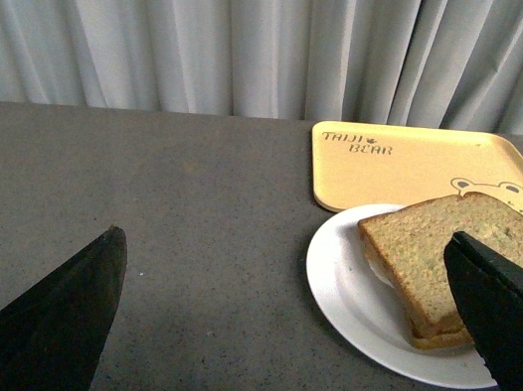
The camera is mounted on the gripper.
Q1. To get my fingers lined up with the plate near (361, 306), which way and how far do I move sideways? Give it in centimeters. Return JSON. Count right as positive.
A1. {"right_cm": 9.6}

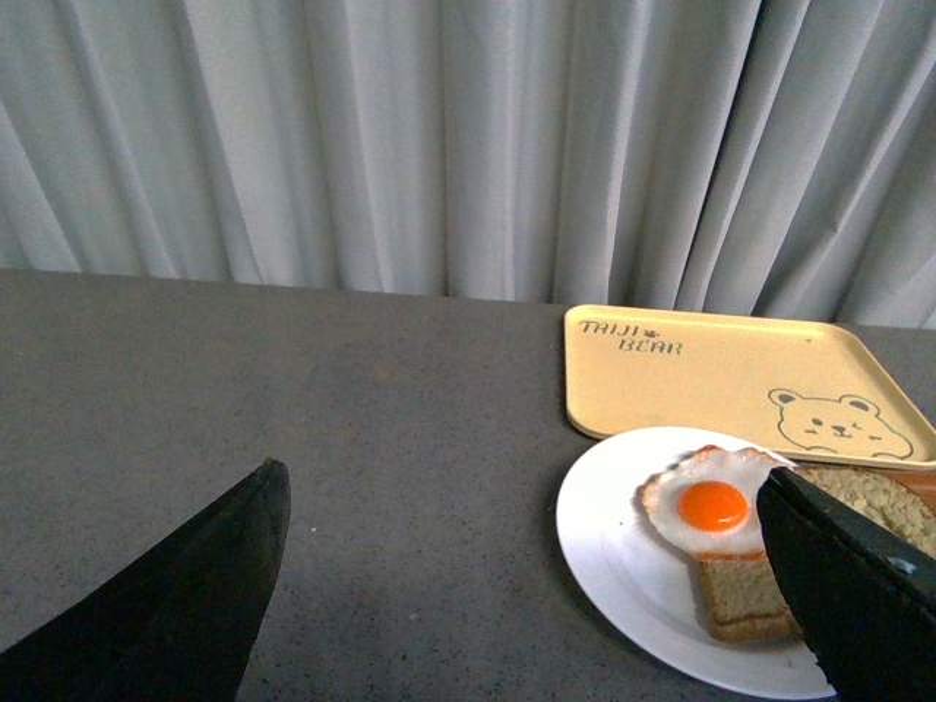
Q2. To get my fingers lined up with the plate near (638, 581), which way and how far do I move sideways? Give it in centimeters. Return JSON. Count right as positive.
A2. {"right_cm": 9.8}

